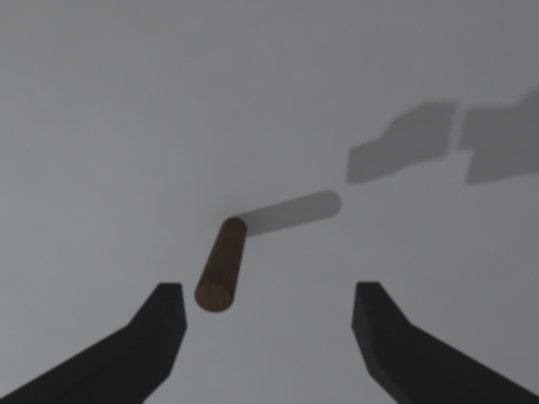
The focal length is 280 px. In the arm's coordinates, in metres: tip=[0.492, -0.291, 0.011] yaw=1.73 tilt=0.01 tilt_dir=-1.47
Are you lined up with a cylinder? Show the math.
Cylinder: at (222, 267)
Spot straight below the gripper: (270, 206)
Error right in the picture ~ -0.023 m
Error up in the picture ~ -0.007 m
Picture right, in the arm's axes = (cos(yaw), sin(yaw)) = (cos(1.73), sin(1.73)) = (-0.159, 0.987)
Picture up, in the arm's axes = (-sin(yaw), cos(yaw)) = (-0.987, -0.159)
Move = error right * picture right + error up * picture up = -0.023 * (-0.159, 0.987) + (-0.007) * (-0.987, -0.159) = (0.011, -0.022) m
New position = tip + move = (0.492, -0.291) + (0.011, -0.022) = (0.503, -0.313) m
Distance to move = sqrt(0.011**2 + (-0.022)**2) = 0.025 m
Lined up (within 0.02 m)? 0.025 >= 0.02, so no
